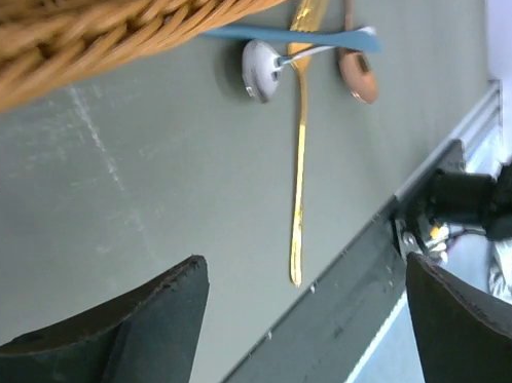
Out of the wicker tray at (51,26) and the gold fork at (307,21), the one positioned closer to the gripper's fingertips is the wicker tray.
Pushing the wicker tray at (51,26) to the copper spoon at (357,73) moves it, in depth from the camera, farther
In this photo, the way the copper spoon at (357,73) must go, left or right, to reach the wicker tray at (51,26) is left.
